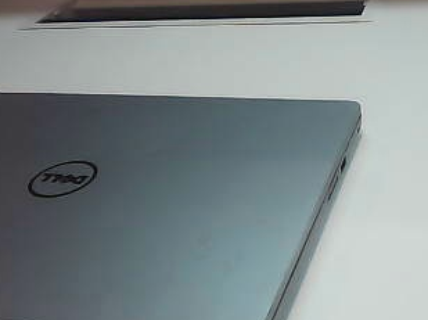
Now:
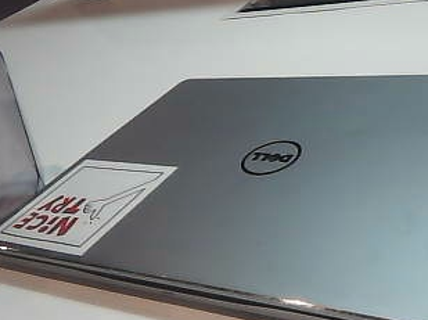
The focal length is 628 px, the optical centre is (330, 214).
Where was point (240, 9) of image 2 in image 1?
[40, 19]
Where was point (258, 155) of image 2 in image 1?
[48, 176]
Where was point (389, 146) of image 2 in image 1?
[191, 168]
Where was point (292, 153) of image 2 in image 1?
[87, 173]
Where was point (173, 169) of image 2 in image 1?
out of view
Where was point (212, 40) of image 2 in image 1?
[7, 51]
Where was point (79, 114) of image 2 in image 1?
out of view
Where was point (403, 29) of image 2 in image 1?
[213, 51]
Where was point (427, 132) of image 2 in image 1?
[228, 154]
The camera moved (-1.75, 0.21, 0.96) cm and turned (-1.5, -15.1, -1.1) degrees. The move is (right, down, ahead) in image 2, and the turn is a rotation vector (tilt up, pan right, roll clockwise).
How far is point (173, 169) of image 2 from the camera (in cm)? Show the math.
Match in image 1: out of view, so can't triangulate
Estimated depth ≈ 41.7 cm
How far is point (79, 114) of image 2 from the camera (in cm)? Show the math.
Match in image 1: out of view, so can't triangulate
Estimated depth ≈ 60.0 cm
